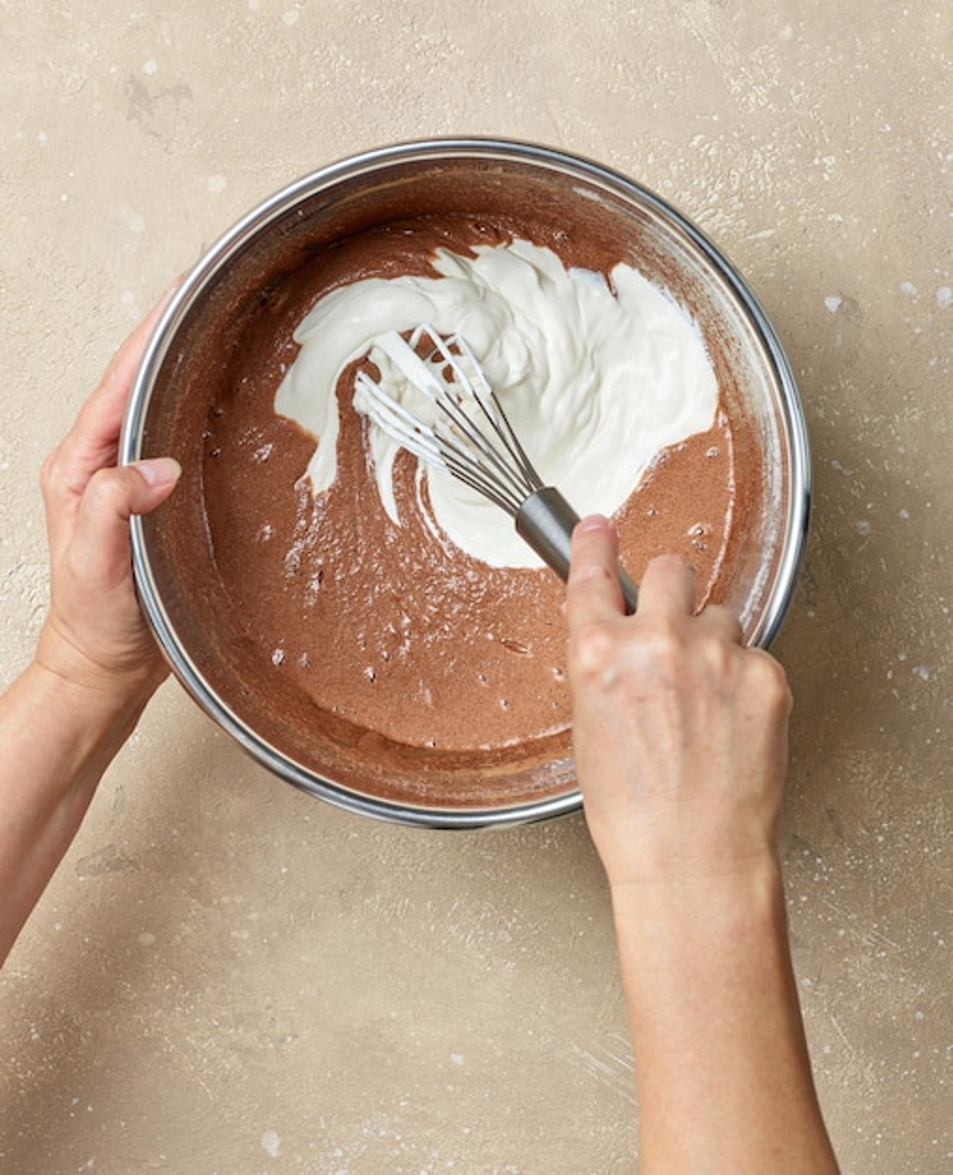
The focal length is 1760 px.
viewer distance to the brown cake batter at x=404, y=579	0.716 metres
dist the point at x=614, y=496 to the brown cake batter at x=404, y=579	0.092 metres
the bowl rim at x=265, y=220 / the white yogurt swirl at x=535, y=368 distance	0.124 metres
distance from camera to the bowl rim	0.661 metres
lens-to-point at x=426, y=939 distance	0.756 metres
the point at x=614, y=496 depth from viewpoint	0.716 metres
the white yogurt swirl observed depth	0.710 metres
lens-to-point at x=858, y=57 distance	0.750 metres
